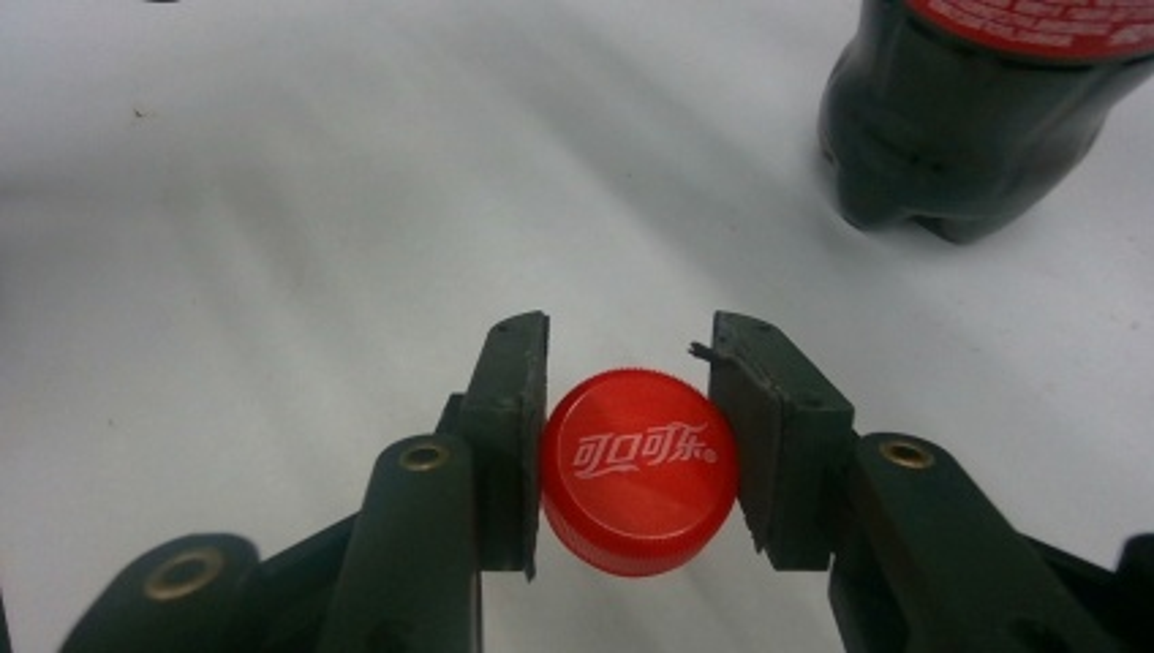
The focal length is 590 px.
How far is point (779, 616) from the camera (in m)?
0.128
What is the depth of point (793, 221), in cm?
17.1
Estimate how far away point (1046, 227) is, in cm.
16.0
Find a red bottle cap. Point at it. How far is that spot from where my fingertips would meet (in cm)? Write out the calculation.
Where the fingertips would meet: pixel (622, 360), depth ≈ 11.2 cm
Red bottle cap: pixel (640, 472), depth ≈ 8.2 cm
Forward = object depth - fingertip depth = 8.2 - 11.2 = -3.0 cm
Right of the fingertips ≈ 0.0 cm
Down from the fingertips ≈ 1.4 cm
Total distance = √(forward² + right² + down²) = √((-3.0)² + 0.0² + 1.4²) = 3.3 cm
